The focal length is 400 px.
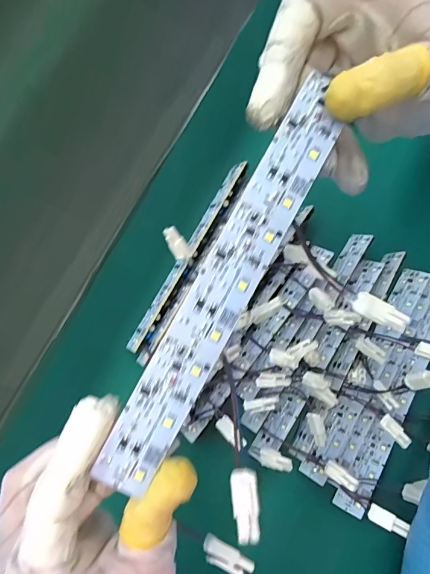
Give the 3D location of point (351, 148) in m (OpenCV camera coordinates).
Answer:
(0.067, -0.067, 0.199)

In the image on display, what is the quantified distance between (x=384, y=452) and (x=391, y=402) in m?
0.046

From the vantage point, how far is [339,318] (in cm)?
28.3

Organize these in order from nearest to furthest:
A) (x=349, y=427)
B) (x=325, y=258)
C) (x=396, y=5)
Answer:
1. (x=396, y=5)
2. (x=349, y=427)
3. (x=325, y=258)

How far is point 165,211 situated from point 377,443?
38.0 cm

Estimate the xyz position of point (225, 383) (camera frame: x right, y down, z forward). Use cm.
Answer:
(0.9, 7.9, 32.2)

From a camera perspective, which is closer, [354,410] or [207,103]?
[354,410]

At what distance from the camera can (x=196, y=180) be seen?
0.547 meters

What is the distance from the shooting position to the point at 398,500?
0.278m

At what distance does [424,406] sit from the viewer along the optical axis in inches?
12.31

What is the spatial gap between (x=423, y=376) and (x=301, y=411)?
95mm

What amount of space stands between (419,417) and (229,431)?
0.158 m

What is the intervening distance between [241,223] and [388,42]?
104 mm

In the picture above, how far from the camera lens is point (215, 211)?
14.29 inches

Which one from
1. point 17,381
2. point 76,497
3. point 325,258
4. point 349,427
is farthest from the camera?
point 17,381

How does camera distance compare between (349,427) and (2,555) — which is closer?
(2,555)

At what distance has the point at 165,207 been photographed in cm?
54.4

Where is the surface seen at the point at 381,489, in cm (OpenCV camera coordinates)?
(12.8, 15.5, 28.9)

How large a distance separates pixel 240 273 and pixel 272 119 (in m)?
0.068

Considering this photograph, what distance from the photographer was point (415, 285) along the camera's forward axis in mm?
330

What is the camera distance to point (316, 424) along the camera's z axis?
0.293 m

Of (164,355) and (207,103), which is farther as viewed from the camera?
(207,103)

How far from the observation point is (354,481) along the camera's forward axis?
263mm
